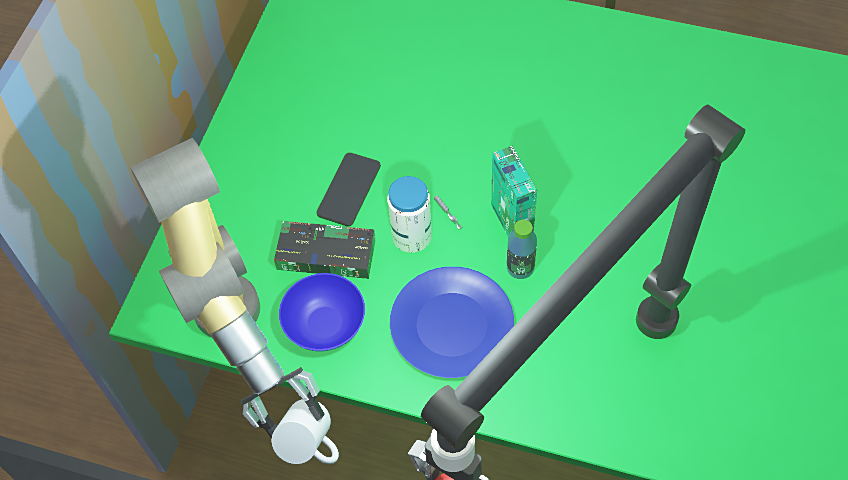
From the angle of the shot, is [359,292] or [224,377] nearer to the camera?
[359,292]

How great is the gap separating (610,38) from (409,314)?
28.59 inches

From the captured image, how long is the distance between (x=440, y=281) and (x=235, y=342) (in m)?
0.442

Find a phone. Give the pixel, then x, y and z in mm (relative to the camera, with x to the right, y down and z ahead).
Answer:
(348,189), at (-139, -93, 2117)

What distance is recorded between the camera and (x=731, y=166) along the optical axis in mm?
2121

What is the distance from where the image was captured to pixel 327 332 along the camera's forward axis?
6.481ft

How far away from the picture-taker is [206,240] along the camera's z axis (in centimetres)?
166.4

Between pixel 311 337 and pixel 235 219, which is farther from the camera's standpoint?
pixel 235 219

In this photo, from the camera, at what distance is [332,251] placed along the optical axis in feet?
6.626

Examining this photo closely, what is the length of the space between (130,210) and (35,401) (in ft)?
2.779

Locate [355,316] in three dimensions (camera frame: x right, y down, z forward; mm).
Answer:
(-117, 131, 1974)

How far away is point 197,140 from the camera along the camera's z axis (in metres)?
2.379

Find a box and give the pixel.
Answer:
(512, 190)

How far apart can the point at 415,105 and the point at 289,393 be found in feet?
2.860

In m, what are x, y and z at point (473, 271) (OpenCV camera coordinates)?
(0.086, 0.055, 2.009)

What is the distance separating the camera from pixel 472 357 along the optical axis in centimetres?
193.6

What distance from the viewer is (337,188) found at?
2119 mm

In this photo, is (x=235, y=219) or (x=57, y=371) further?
(x=57, y=371)

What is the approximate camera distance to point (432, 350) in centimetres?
195.1
